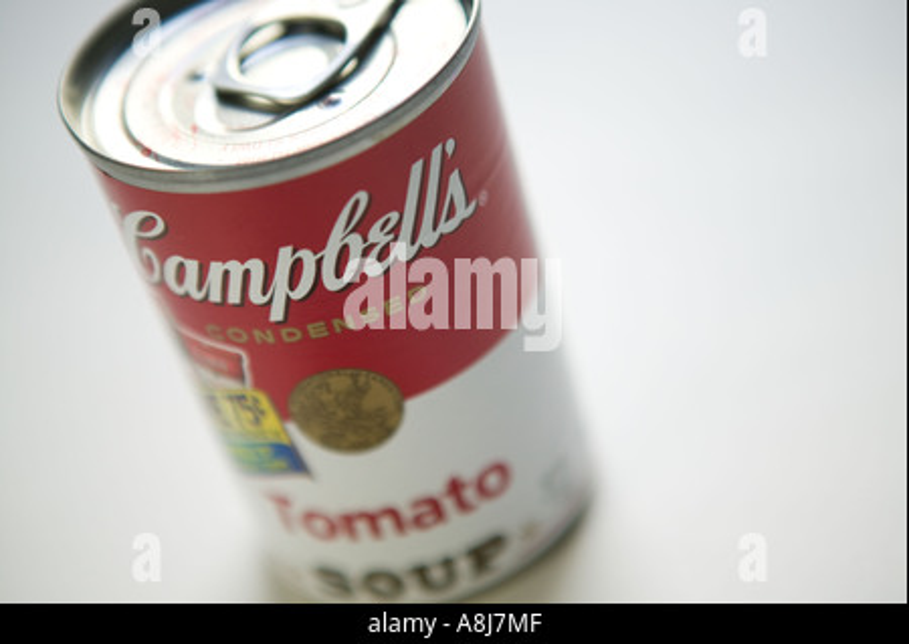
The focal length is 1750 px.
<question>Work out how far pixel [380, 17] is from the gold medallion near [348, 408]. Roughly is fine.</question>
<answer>67 millimeters</answer>
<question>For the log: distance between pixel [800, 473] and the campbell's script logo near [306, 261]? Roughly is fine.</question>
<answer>120 millimeters</answer>
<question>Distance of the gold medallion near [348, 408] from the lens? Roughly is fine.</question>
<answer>302 millimeters</answer>
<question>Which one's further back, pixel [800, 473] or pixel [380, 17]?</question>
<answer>Pixel [800, 473]</answer>
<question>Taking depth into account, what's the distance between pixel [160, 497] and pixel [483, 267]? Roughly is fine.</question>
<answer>109 millimeters</answer>
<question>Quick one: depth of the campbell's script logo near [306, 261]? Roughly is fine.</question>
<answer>284 millimeters</answer>
